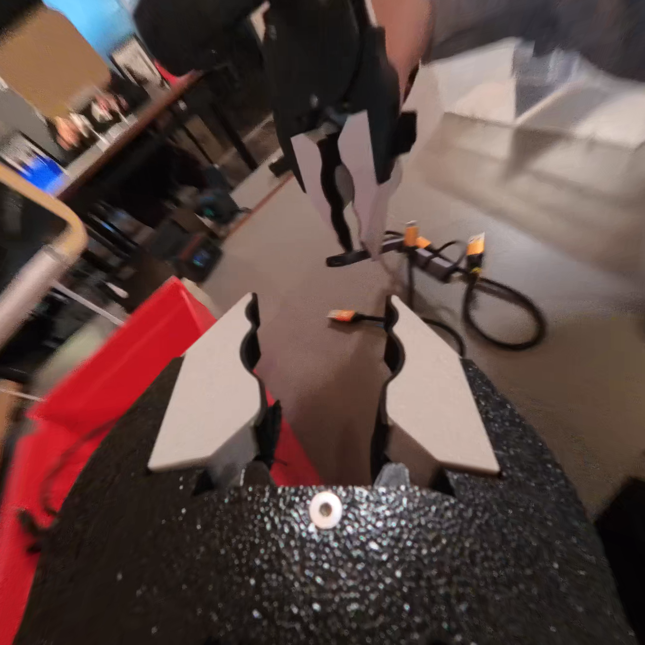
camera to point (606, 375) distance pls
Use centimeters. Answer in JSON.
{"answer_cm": 17.2}
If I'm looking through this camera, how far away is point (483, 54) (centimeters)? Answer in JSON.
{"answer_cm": 30.9}
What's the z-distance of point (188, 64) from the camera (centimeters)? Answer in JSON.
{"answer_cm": 11.2}
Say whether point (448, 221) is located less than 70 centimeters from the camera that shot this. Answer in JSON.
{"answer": true}
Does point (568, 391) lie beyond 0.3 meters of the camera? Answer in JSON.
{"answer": false}
